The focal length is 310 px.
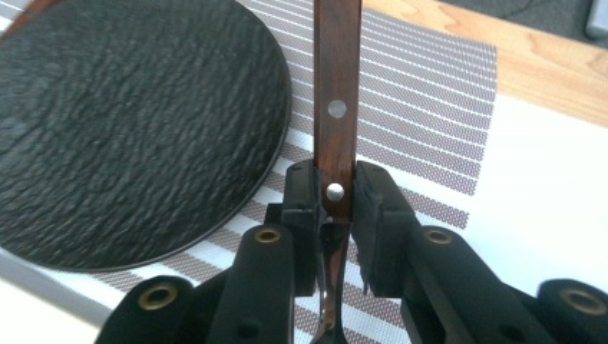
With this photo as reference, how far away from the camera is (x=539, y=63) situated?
0.854ft

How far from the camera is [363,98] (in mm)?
225

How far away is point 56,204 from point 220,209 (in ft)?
0.336

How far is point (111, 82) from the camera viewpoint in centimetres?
21.9

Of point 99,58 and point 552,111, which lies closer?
point 99,58

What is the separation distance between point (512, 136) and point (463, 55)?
82 millimetres

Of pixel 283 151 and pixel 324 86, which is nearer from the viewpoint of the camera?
pixel 324 86

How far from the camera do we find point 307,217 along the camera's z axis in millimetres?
73

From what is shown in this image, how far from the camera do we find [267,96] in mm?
203

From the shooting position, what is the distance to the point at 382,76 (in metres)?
0.233

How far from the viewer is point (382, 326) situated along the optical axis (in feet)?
0.569

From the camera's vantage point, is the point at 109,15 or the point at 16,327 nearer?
the point at 16,327

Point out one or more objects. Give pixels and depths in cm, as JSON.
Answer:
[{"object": "fork", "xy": [337, 70], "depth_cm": 8.4}, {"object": "black textured plate", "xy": [129, 122], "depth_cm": 20.8}]

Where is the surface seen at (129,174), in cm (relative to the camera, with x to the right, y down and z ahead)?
(-10.9, 0.2, 19.5)

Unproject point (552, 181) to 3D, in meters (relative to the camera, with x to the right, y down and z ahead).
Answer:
(0.164, 0.006, 0.203)

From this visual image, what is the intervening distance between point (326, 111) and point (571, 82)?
0.911 ft

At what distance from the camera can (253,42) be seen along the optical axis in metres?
0.217

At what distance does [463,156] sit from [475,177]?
0.050 feet
